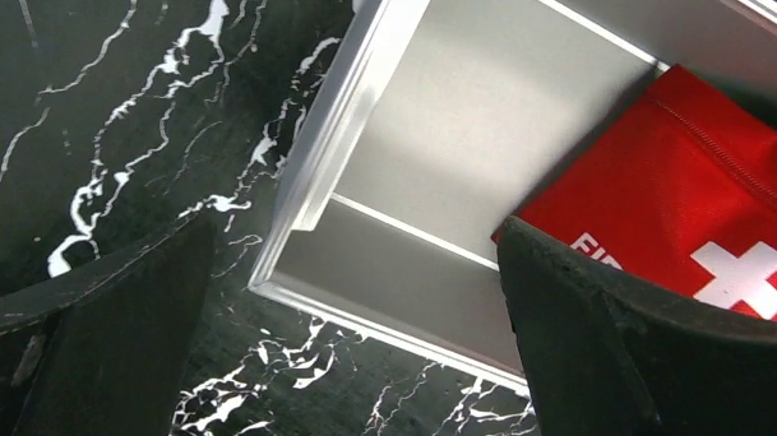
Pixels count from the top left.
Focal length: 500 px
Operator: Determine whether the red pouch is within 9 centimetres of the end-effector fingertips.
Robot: no
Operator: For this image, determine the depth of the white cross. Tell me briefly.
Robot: Somewhere near 20.2 centimetres.
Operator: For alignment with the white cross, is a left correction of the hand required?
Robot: no
